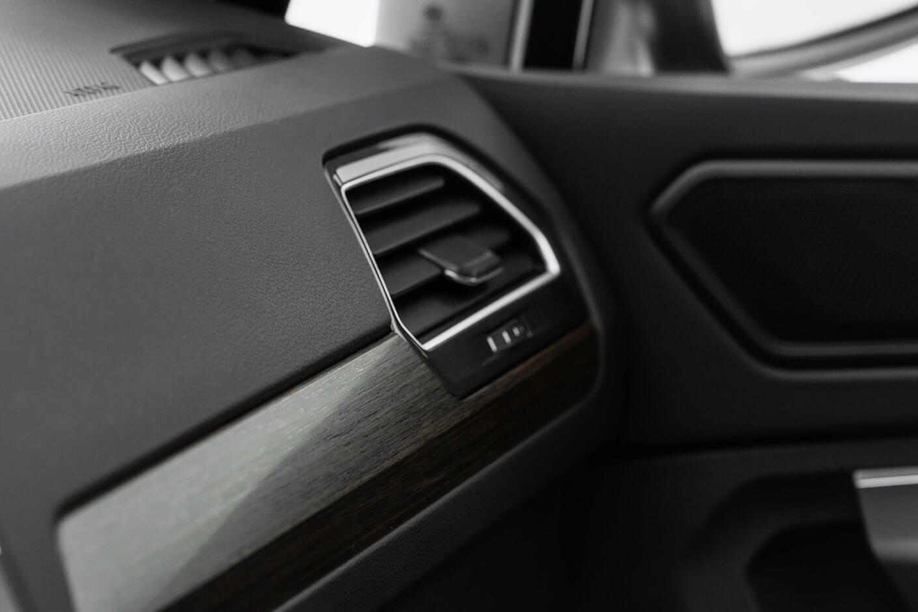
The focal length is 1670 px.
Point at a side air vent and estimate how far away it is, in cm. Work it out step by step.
Pixel: (455, 258)
Edges: (372, 147), (530, 353)
Span in the image = √((530 − 372)² + (353 − 147)²) = 260 px
Physical span ≈ 11.5 cm
Depth = focal length × physical span / span in the image = 1670 × 11.5 / 260 = 73.9 cm
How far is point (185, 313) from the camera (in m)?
0.618
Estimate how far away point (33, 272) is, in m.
0.590
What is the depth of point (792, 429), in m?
0.842
